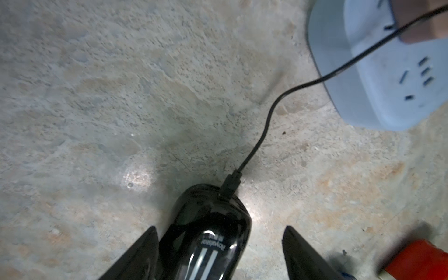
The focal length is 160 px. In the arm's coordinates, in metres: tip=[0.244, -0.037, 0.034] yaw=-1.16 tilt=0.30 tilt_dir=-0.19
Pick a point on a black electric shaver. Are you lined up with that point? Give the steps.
Black electric shaver: at (210, 233)
Going straight down, the gripper lands at: (221, 232)
Error right in the picture ≈ -0.007 m
Error up in the picture ≈ 0.006 m
Picture right, in the arm's axes = (cos(yaw), sin(yaw)) = (cos(-1.16), sin(-1.16)) = (0.399, -0.917)
Picture up, in the arm's axes = (-sin(yaw), cos(yaw)) = (0.917, 0.399)
Move = error right × picture right + error up × picture up = -0.007 × (0.399, -0.917) + 0.006 × (0.917, 0.399) = (0.003, 0.009) m
Goal = tip + move = (0.244, -0.037) + (0.003, 0.009) = (0.247, -0.028) m
Distance to move = √(0.003² + 0.009²) = 0.009 m
Lined up (within 0.02 m)? 0.009 < 0.02, so yes
